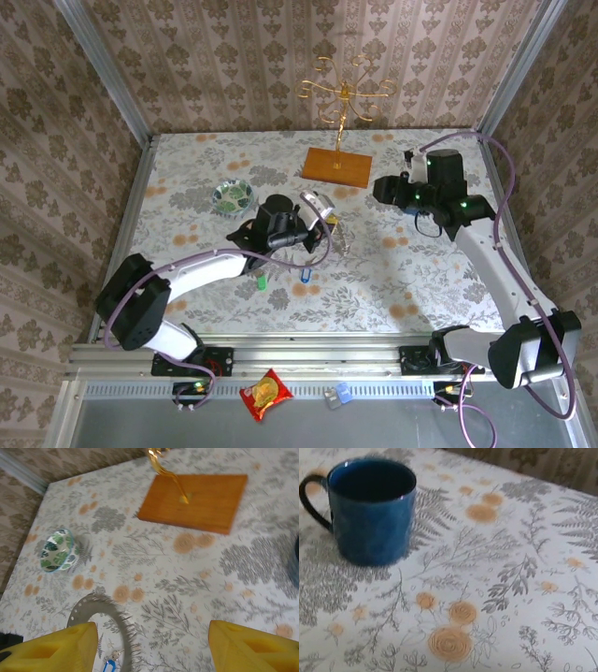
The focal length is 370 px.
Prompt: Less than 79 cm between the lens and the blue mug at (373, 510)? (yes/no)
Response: yes

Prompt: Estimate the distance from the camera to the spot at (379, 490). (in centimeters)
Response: 40.3

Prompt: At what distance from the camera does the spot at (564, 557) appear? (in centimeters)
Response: 44.8

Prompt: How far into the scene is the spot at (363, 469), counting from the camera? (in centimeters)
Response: 39.2

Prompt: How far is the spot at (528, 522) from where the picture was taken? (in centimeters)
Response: 49.3

